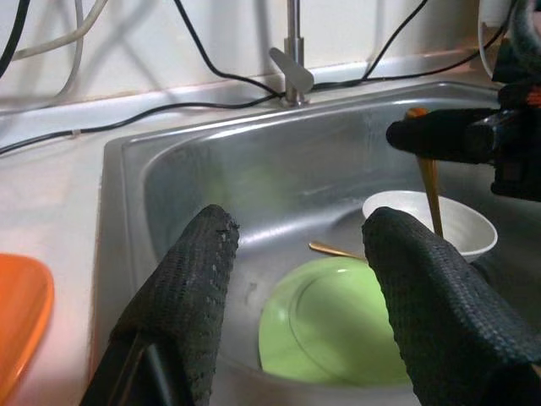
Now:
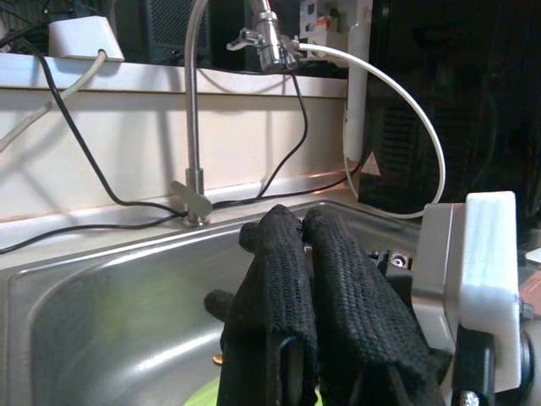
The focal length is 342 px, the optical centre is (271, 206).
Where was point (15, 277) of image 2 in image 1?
[127, 145]
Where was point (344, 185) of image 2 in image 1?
[469, 66]
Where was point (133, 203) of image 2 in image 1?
[230, 76]
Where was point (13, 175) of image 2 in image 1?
[115, 47]
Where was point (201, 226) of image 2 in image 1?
[300, 105]
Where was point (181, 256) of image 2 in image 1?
[280, 135]
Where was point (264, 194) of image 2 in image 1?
[369, 76]
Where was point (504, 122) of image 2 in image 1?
out of view
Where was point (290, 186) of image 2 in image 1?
[401, 67]
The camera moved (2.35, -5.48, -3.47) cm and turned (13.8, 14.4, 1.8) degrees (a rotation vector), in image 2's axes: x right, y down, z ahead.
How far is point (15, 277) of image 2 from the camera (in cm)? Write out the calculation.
Match in image 1: (127, 145)
Lens distortion: small
Without the rotation = (127, 145) rotated by (-13.8, -14.4, -1.8) degrees = (13, 232)
Parallax in y = 232 − 277 = -45 px
Pixels from centre = 232 − 206 = 26 px
Depth = (focal length × move down − pixels from centre × move ahead) ÷ parallax = (342 × (-5.48) − 26 × (-3.47)) ÷ (-45) = (-1874.16 − (-90.22)) ÷ (-45) = -1783.94 ÷ (-45) = 39.6 cm
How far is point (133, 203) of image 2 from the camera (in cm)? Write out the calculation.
Match in image 1: (230, 76)
Lens distortion: small
Without the rotation = (230, 76) rotated by (-13.8, -14.4, -1.8) degrees = (140, 162)
Parallax in y = 162 − 203 = -41 px
Pixels from centre = 162 − 206 = -44 px
Depth = (focal length × move down − pixels from centre × move ahead) ÷ parallax = (342 × (-5.48) − (-44) × (-3.47)) ÷ (-41) = (-1874.16 − 152.68) ÷ (-41) = -2026.84 ÷ (-41) = 49.4 cm
